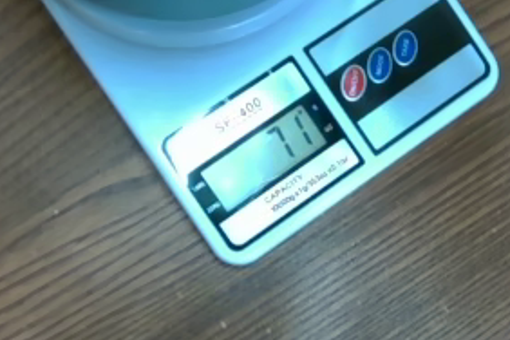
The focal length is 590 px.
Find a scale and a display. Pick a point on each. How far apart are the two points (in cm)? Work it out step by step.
Scale: pixel (279, 96), depth ≈ 24.9 cm
Display: pixel (283, 145), depth ≈ 24.8 cm
Offset in the image plane ≈ 2.1 cm
Depth offset = 24.9 - 24.8 = 0.1 cm
Straight-line distance = √(offset in the image plane² + depth offset²) = √(2.1² + 0.1²) = 2.1 cm
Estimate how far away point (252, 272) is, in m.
0.26
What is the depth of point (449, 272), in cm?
26.3
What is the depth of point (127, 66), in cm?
24.5
